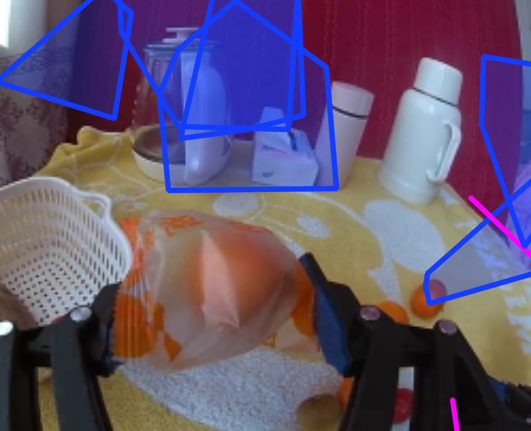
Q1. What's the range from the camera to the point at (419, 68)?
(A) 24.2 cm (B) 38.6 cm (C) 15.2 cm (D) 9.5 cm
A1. B

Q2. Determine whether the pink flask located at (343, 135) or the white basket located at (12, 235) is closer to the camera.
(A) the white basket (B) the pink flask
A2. A

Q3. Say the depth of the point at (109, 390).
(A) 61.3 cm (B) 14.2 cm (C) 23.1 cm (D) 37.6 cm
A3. B

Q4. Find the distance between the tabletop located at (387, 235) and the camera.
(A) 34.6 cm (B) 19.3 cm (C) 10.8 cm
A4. A

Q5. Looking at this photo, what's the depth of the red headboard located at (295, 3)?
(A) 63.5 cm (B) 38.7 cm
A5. A

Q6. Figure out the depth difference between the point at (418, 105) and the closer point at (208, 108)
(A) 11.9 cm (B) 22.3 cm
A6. A

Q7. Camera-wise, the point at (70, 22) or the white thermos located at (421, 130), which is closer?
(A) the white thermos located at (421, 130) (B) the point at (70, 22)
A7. A

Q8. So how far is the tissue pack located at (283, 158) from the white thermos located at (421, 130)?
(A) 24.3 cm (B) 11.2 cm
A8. A

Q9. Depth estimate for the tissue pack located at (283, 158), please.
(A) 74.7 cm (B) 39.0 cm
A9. B

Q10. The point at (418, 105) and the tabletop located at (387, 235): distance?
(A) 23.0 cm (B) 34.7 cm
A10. A

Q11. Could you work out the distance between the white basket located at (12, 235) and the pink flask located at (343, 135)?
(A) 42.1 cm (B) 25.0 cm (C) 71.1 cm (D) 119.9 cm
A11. A

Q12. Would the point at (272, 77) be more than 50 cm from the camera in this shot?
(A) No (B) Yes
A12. B

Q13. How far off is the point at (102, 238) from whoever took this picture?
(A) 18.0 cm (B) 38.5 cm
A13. A

